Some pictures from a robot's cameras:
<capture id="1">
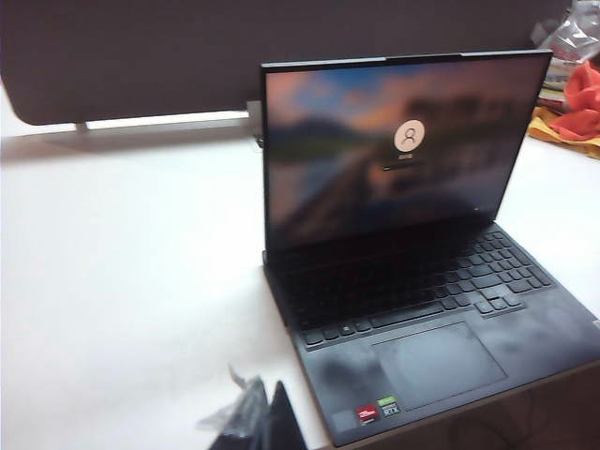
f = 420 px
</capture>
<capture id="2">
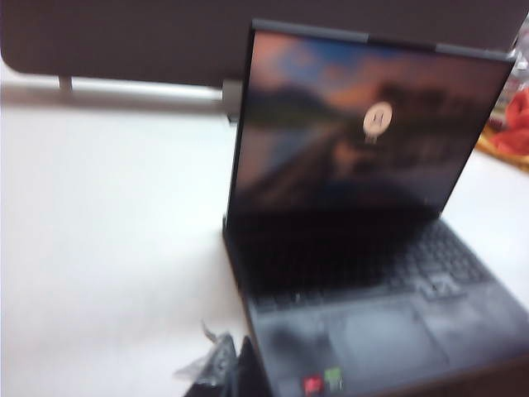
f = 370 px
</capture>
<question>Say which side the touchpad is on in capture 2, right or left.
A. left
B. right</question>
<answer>B.</answer>
